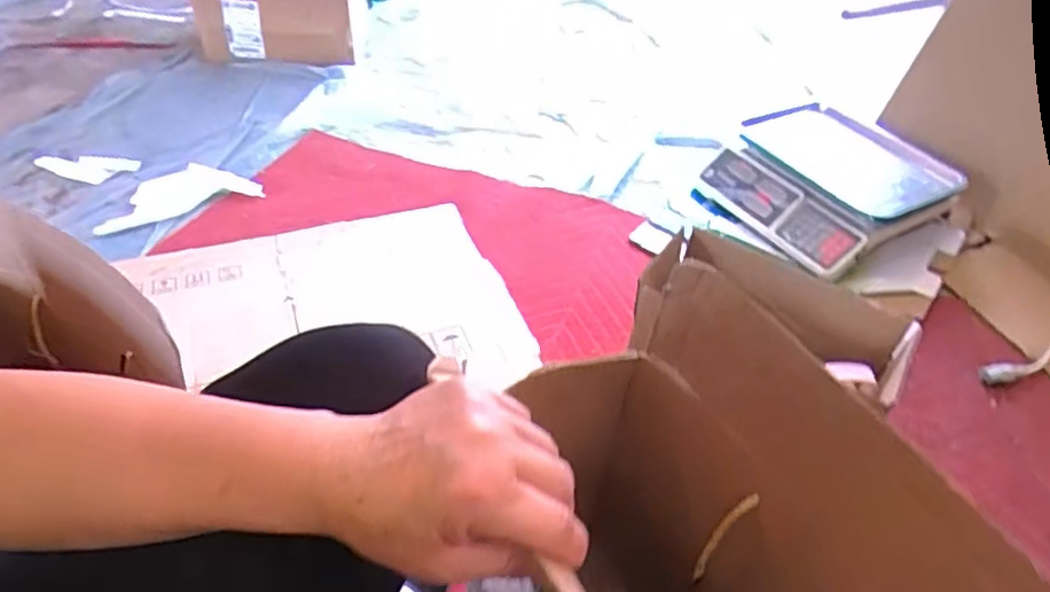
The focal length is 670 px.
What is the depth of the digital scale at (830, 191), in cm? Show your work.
Opposite edges: (697, 189), (965, 178)
Real size ~ 48.2 cm
Apparent size = sqrt((965 - 697)**2 + (189 - 178)**2) = 268 px
Depth = focal length * real size / apparent size = 670 * 48.2 / 268 = 120.5 cm
